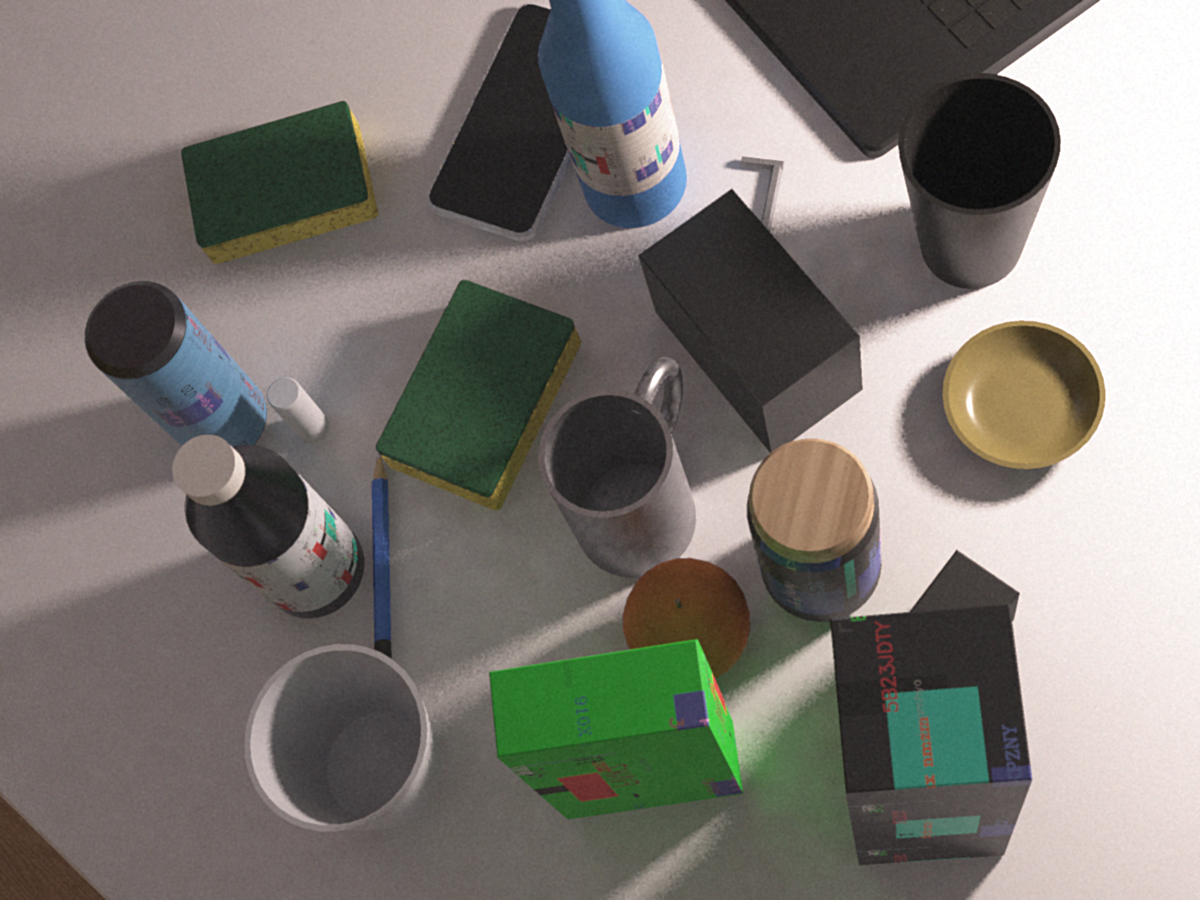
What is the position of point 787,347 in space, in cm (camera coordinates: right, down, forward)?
(9.4, -5.1, 92.4)

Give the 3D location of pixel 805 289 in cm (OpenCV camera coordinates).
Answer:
(10.4, -8.1, 93.4)

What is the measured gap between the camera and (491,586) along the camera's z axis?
98.5cm

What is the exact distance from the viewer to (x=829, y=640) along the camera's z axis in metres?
0.95

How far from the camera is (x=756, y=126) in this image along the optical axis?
3.457 feet

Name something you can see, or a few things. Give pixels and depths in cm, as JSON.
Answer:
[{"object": "bottle", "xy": [268, 526], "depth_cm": 87.9}, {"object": "box", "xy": [753, 321], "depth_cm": 93.2}]

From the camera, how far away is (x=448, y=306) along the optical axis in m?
1.01

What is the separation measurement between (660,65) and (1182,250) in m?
0.30

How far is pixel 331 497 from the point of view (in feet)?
3.34

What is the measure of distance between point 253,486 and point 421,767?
0.15 m

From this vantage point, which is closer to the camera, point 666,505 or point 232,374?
point 666,505

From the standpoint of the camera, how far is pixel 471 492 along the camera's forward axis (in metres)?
0.98

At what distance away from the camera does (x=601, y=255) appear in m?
1.04

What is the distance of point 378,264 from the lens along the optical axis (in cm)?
106.1

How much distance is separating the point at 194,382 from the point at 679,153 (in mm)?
290

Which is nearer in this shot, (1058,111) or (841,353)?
(841,353)

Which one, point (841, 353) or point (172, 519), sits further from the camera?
point (172, 519)

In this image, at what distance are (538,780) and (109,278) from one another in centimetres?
44.1
